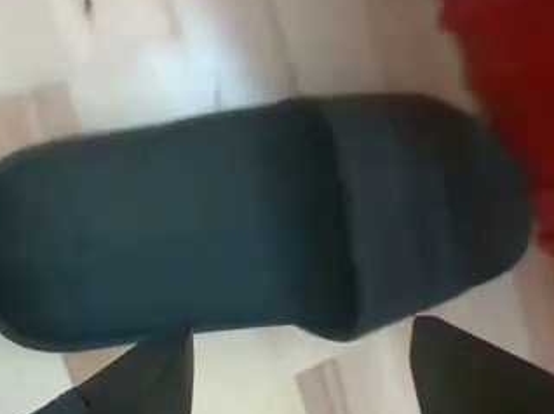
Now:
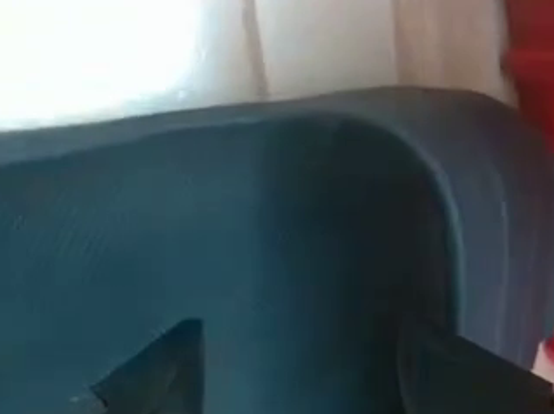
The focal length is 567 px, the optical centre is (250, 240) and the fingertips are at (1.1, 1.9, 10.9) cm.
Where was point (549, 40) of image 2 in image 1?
[492, 63]
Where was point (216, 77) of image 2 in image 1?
[256, 77]
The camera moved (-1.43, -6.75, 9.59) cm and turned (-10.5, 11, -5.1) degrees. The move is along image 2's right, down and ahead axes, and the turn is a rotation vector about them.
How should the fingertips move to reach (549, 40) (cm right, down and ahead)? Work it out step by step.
Same point in image 1: (492, 63)
Lens distortion: small
With the camera's turn undone = (492, 63) rotated by (10.5, -11, 5.1) degrees = (403, -25)
Shift in x = 403 - 549 = -146 px
Pixels from centre = 403 - 250 = 153 px
Depth = (focal length × move right - pixels from centre × move ahead) / shift = (567 × (-1.43) - 153 × 9.59) / (-146) = (-810.81 - 1467.27) / (-146) = -2278.08 / (-146) = 15.6 cm
Right of the camera = (x - centre x) × depth / focal length = (549 - 250) × 15.6 / 567 = 8.2 cm
Down from the camera = (y - centre y) × depth / focal length = (40 - 240) × 15.6 / 567 = -5.5 cm
From the fingertips = (right, down, depth) - fingertips = (8.2, -5.5, 15.6) - (1.1, 1.9, 10.9) = (7.1, -7.4, 4.7) cm
Between the fingers? no
